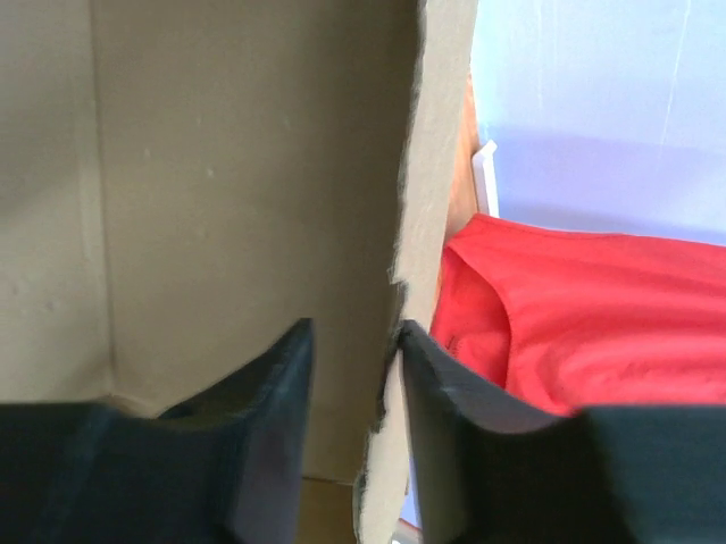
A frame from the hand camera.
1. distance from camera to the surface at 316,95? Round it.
approximately 0.17 m
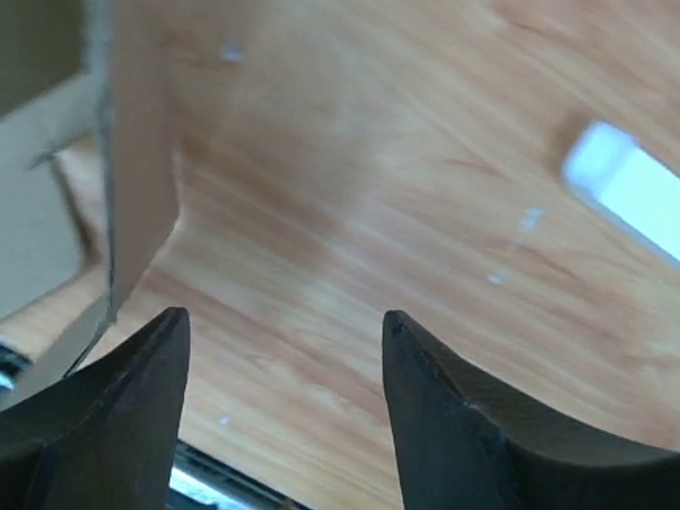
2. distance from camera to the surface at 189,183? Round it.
approximately 0.27 m
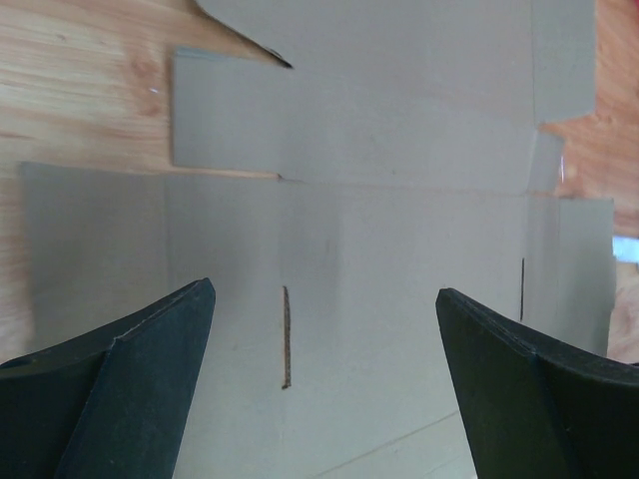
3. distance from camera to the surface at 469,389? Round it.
approximately 0.11 m
